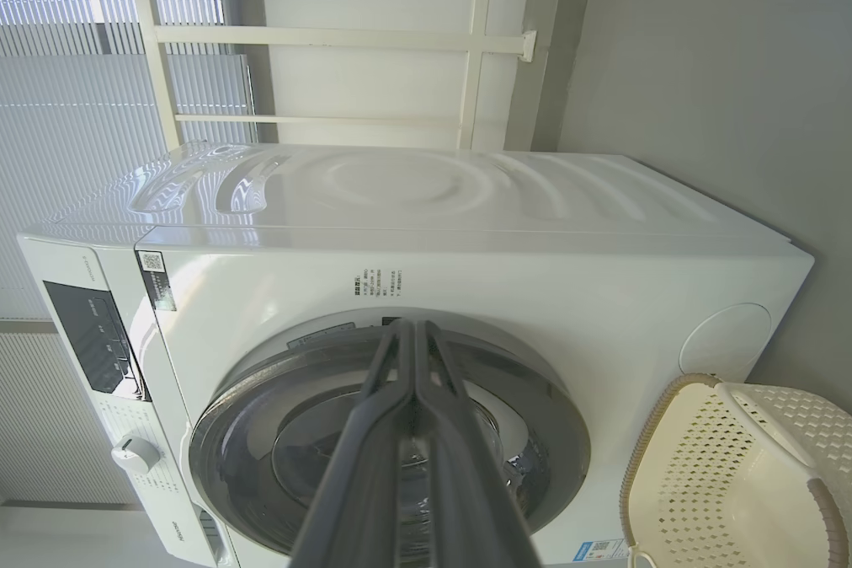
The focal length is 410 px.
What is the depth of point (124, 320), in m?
0.407
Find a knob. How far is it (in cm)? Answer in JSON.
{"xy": [134, 452], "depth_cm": 48.0}
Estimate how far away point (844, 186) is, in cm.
40.3
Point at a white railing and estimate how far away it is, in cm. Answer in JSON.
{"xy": [478, 44], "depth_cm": 103.5}
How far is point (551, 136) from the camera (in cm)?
110.8
